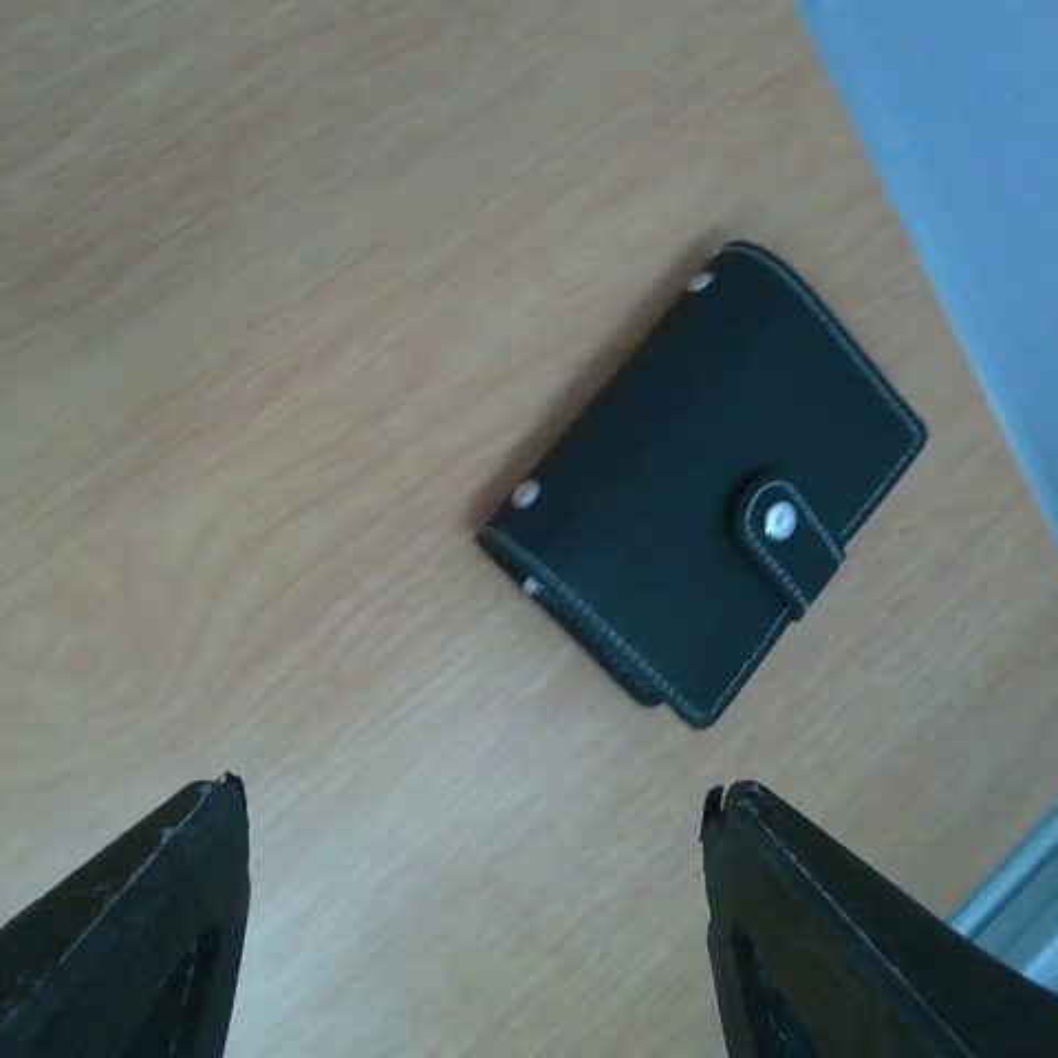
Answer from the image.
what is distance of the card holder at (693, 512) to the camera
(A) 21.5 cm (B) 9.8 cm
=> A
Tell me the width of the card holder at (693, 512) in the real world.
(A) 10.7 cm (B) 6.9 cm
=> A
